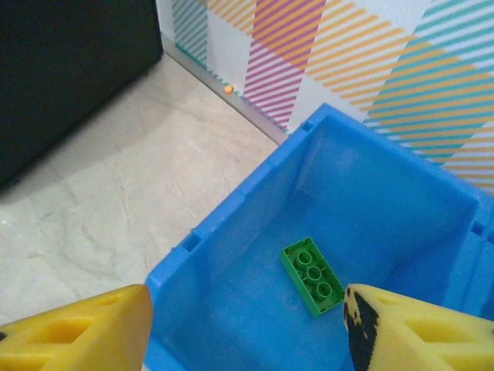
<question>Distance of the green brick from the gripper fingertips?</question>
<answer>195 mm</answer>
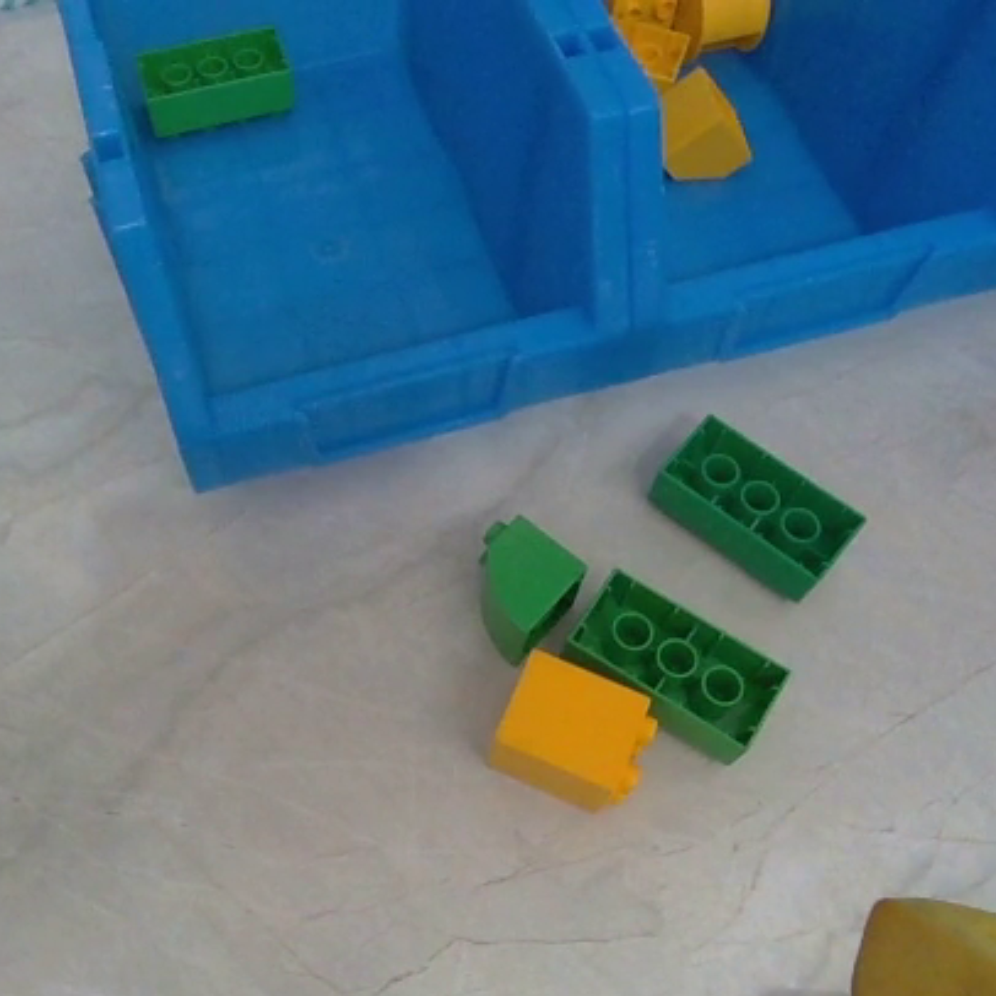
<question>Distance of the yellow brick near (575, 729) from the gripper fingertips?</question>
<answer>200 mm</answer>
